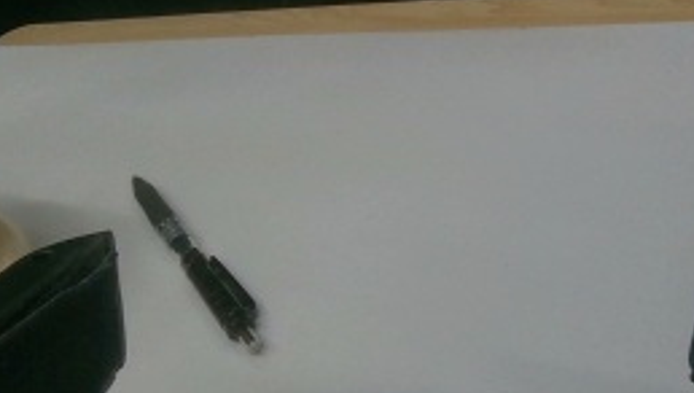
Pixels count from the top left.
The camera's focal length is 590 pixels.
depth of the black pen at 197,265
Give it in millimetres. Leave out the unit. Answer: 244
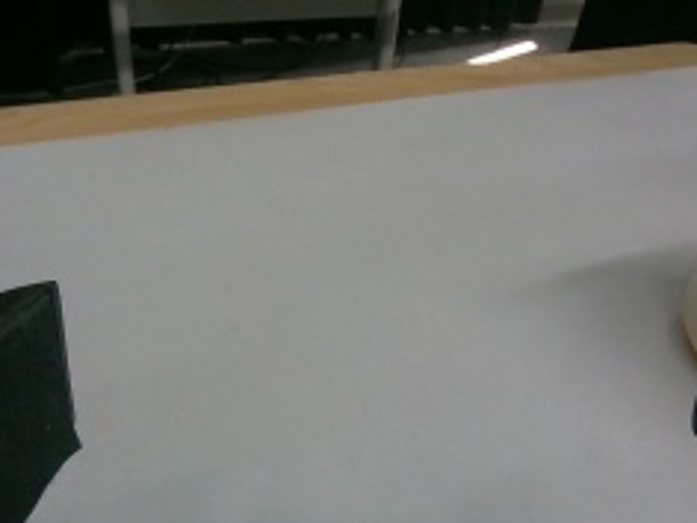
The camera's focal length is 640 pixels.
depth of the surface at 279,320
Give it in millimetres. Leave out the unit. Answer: 265
